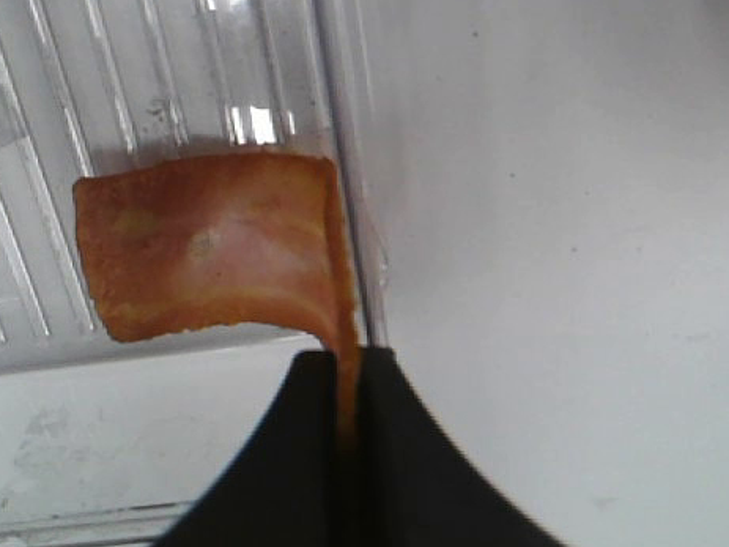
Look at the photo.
more remote of the spot at column 496, row 85 and the spot at column 490, row 327:
The spot at column 490, row 327
more remote of the spot at column 284, row 368 and the spot at column 125, row 273:
The spot at column 284, row 368
more remote of the spot at column 225, row 379 and the spot at column 16, row 174:
The spot at column 225, row 379
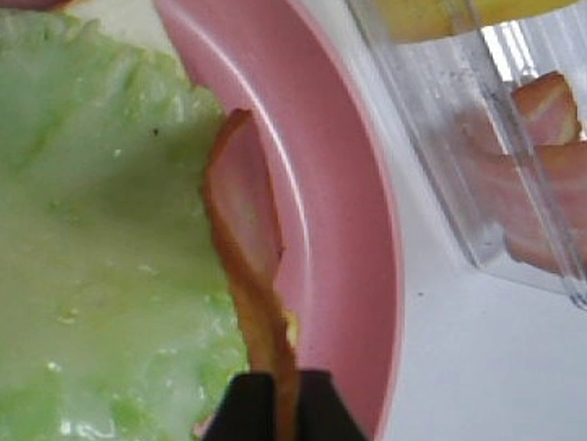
more remote of the spot at column 217, row 117 and the spot at column 430, row 46:
The spot at column 430, row 46
more remote of the spot at column 150, row 204 and the spot at column 493, row 406:
The spot at column 493, row 406
more remote of the spot at column 552, row 412 and the spot at column 277, row 15:
The spot at column 552, row 412
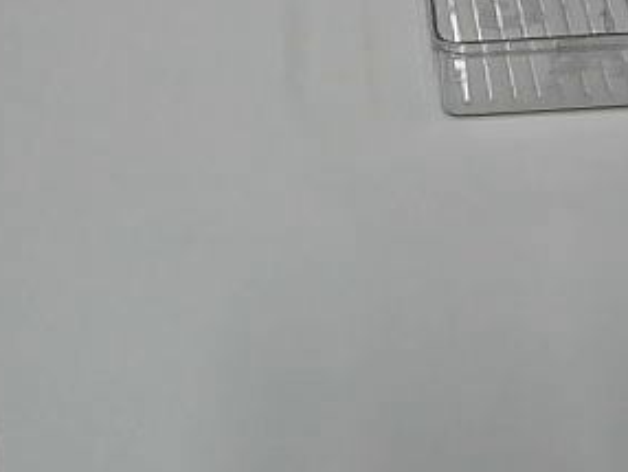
more remote of the spot at column 385, row 341 and the spot at column 356, row 124:
The spot at column 356, row 124
